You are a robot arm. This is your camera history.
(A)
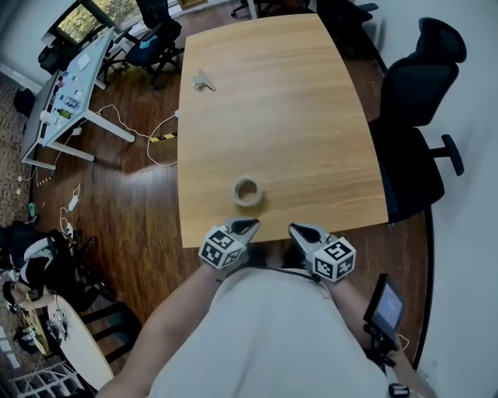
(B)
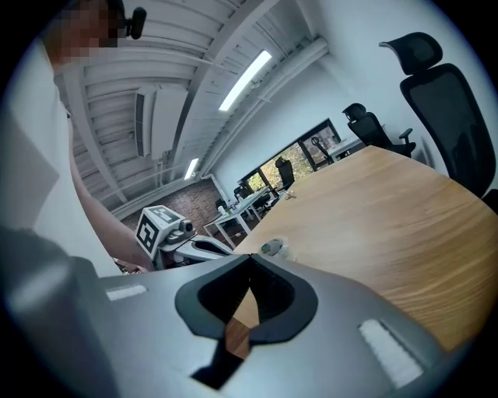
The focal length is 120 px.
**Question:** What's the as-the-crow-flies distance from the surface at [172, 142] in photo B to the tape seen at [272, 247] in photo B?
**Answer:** 2.72 m

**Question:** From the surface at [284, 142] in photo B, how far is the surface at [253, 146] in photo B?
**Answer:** 0.97 m

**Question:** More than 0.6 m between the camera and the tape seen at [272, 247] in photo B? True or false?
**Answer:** false

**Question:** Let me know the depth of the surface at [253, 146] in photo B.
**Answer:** 3.40 m

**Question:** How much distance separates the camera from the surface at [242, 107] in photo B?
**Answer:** 2.64 m

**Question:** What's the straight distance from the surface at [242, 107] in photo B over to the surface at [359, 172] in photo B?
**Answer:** 3.22 m

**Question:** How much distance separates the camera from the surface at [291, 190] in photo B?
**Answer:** 0.97 m

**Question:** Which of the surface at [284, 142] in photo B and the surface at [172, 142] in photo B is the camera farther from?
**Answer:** the surface at [284, 142] in photo B

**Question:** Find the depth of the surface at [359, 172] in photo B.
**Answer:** 0.46 m

